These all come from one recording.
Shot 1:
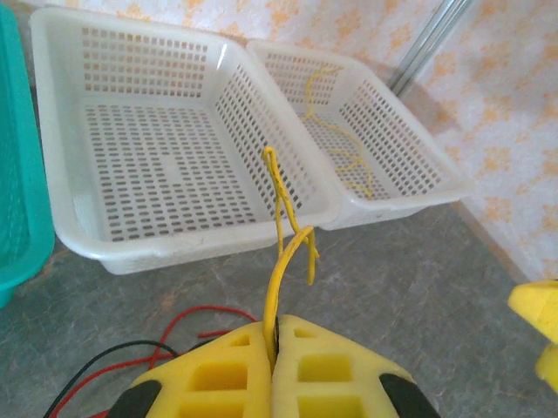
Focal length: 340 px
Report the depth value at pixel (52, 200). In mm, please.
244 mm
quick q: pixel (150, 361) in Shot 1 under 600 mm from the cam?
Yes
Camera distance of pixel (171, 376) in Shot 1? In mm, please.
64 mm
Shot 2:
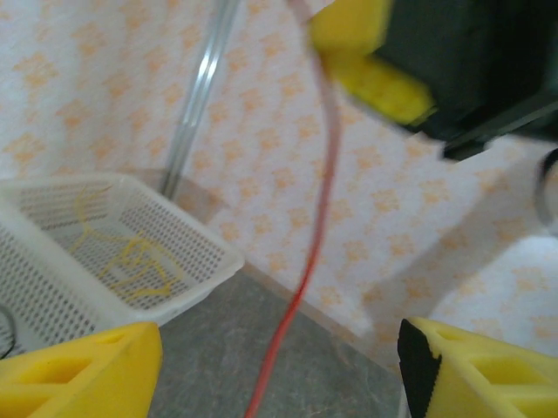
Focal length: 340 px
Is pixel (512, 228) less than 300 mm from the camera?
No
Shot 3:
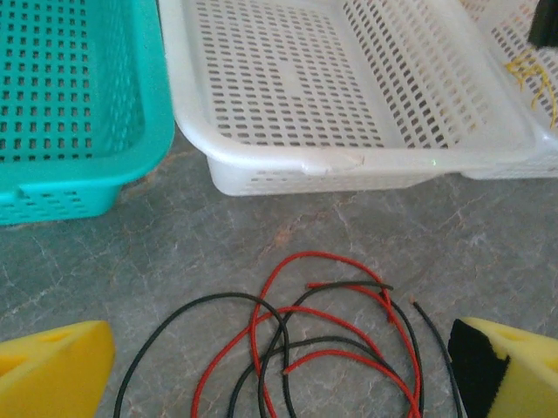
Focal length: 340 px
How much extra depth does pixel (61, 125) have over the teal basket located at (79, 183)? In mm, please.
122 mm
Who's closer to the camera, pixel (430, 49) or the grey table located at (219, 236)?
The grey table located at (219, 236)
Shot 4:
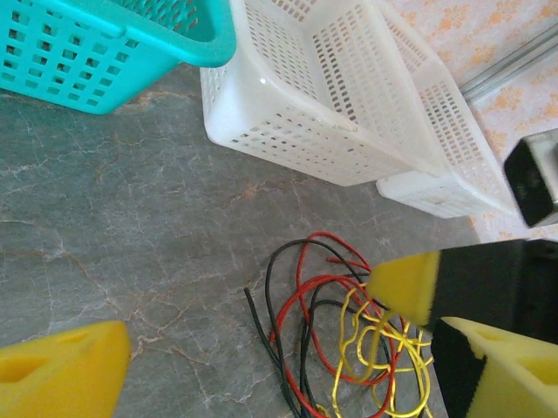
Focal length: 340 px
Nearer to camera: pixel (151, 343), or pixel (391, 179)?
Pixel (151, 343)
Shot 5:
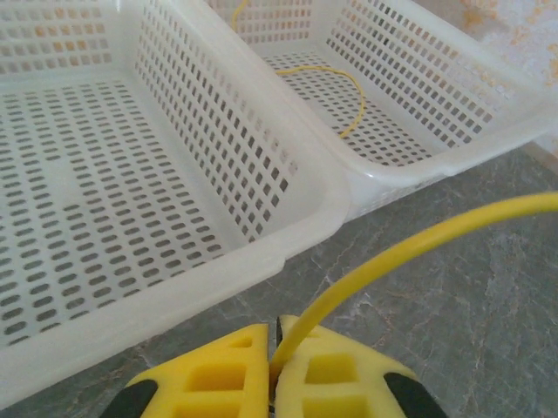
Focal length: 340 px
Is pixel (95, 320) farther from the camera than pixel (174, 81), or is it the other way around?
Pixel (174, 81)
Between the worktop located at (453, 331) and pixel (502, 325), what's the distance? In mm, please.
47 mm
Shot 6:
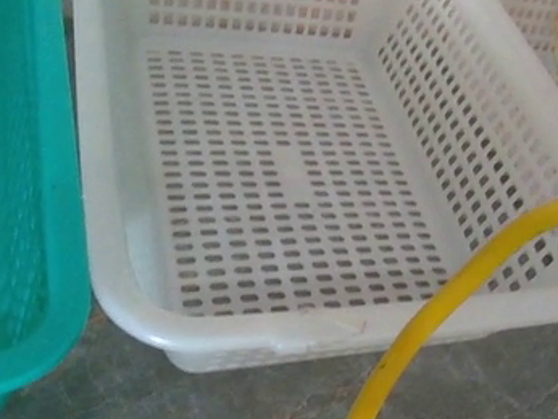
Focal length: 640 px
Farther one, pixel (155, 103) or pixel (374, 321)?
Pixel (155, 103)
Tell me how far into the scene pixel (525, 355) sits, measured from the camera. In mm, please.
378 mm
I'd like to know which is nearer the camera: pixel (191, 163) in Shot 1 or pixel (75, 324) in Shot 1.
Pixel (75, 324) in Shot 1
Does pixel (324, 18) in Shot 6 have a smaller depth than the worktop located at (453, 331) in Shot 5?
No
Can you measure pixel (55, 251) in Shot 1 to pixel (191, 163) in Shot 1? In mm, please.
195 mm
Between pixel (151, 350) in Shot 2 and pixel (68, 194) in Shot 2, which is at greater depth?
Pixel (68, 194) in Shot 2
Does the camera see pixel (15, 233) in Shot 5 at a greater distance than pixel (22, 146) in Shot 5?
No
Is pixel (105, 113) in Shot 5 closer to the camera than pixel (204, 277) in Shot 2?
Yes
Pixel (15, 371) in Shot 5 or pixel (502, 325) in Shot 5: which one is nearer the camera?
Pixel (15, 371) in Shot 5
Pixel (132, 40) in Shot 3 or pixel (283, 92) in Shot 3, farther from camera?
Pixel (283, 92) in Shot 3
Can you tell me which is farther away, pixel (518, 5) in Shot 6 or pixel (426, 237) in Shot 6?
Pixel (518, 5) in Shot 6
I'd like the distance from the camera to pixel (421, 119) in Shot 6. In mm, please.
462 mm
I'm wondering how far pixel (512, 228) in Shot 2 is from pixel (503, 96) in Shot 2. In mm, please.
585 mm
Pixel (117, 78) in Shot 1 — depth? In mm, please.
467 mm
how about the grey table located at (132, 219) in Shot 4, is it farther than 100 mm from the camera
Yes
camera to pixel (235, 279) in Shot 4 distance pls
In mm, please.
253 mm
